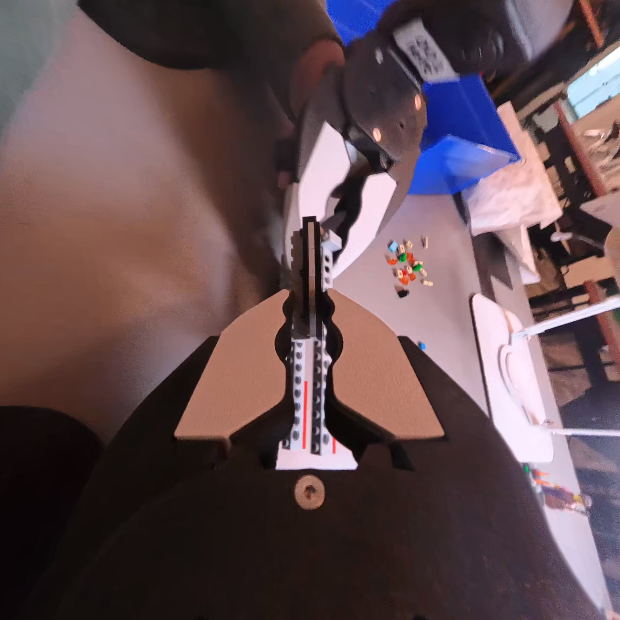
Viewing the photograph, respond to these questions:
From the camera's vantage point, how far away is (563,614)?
0.124ft

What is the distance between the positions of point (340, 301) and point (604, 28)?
3.929 metres

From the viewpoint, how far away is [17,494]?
97mm

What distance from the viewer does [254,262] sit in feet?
0.675

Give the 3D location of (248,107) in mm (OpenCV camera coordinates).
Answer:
(-60, -198, 255)

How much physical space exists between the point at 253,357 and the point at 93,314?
0.114 metres

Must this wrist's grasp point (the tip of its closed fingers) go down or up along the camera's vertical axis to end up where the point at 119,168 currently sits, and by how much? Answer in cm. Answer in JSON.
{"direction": "up", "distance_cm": 8.5}

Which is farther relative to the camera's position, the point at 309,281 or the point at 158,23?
the point at 158,23

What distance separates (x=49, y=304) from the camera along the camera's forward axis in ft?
0.433

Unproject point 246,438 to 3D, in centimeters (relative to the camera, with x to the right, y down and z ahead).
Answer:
(-1.6, 3.2, 6.5)

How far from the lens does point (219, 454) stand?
0.062m

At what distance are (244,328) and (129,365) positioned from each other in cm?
8.9

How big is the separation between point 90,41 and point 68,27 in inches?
0.47

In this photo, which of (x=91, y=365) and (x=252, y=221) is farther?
(x=252, y=221)

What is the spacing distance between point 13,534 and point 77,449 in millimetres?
29

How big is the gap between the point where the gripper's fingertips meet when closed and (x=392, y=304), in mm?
169

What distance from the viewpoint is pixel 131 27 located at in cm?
19.2

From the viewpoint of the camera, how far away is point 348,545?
0.043 meters

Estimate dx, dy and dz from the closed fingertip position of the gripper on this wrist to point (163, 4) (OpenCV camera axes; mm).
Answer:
(-117, -236, 63)

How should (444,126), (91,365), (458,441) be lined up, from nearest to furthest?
(458,441), (91,365), (444,126)

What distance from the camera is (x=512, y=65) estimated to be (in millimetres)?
121

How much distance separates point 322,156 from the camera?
164mm

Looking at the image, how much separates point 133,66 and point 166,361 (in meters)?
0.227

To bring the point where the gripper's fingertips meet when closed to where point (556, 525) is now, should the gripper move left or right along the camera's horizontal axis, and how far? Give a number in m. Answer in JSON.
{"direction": "right", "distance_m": 0.318}

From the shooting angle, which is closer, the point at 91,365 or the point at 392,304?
the point at 91,365

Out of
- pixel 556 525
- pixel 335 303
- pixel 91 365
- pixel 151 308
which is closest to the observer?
pixel 335 303

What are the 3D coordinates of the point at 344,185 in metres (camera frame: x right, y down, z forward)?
(0.026, -0.095, 0.197)
